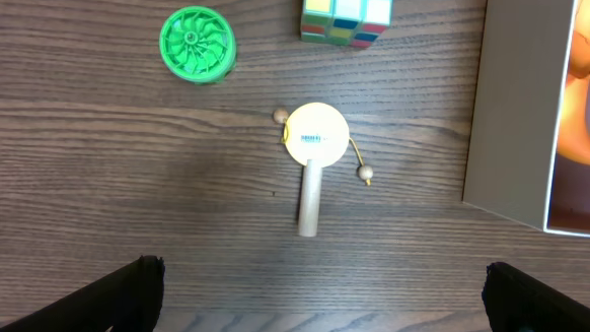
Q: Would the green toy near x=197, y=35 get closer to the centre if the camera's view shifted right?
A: no
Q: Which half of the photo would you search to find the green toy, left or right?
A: left
